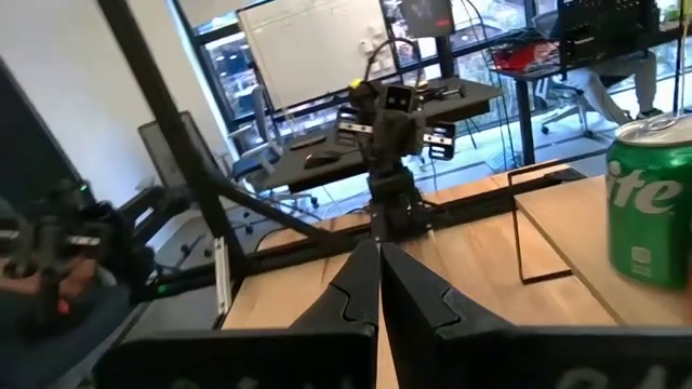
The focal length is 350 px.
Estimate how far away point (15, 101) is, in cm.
199.9
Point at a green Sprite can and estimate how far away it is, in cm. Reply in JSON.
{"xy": [650, 152], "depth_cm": 23.5}
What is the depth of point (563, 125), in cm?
314.4
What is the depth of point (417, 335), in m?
0.067
